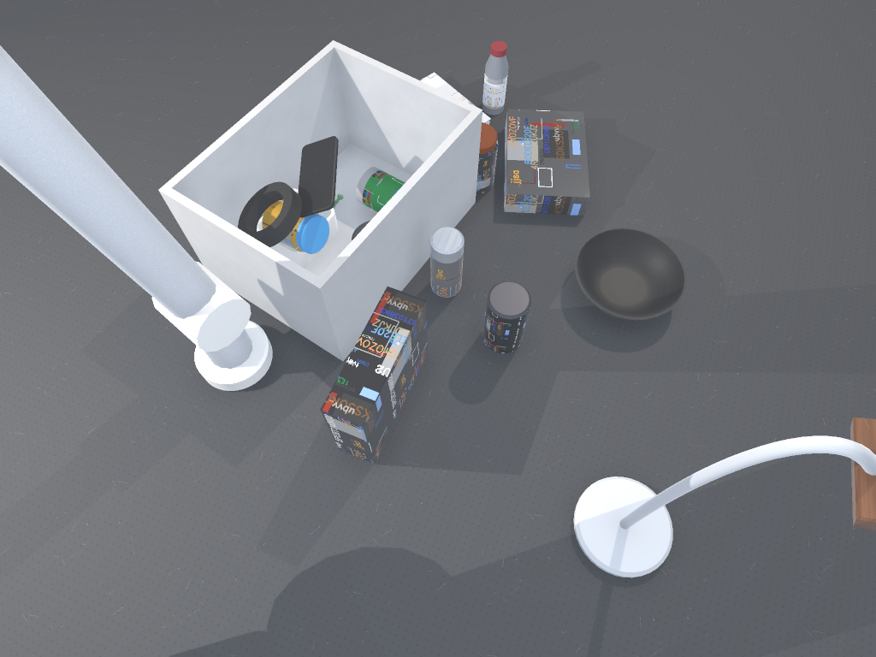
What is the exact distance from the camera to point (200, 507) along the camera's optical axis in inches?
34.65

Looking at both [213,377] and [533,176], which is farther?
[533,176]

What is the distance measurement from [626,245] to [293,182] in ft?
2.005

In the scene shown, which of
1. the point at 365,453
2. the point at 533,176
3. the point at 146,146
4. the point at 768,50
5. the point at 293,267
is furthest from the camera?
the point at 768,50

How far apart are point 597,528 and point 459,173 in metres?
0.588

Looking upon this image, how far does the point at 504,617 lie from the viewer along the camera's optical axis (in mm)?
811

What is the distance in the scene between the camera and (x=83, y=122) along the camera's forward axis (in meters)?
1.253

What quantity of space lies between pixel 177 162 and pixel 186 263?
0.564 metres

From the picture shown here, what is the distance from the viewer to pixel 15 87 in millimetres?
473

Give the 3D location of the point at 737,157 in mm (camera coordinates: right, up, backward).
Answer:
(591, 336, -1205)

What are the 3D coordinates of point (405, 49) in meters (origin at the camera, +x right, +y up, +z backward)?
(-0.073, 0.623, -1.362)

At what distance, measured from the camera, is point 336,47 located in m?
1.030

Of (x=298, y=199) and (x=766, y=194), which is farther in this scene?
(x=766, y=194)

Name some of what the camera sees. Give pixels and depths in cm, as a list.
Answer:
- box [546, 162]: 113.0 cm

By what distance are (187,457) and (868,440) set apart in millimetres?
845

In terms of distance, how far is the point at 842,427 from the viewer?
93.8 cm

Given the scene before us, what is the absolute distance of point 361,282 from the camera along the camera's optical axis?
89.9 cm

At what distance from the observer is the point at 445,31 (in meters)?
1.392
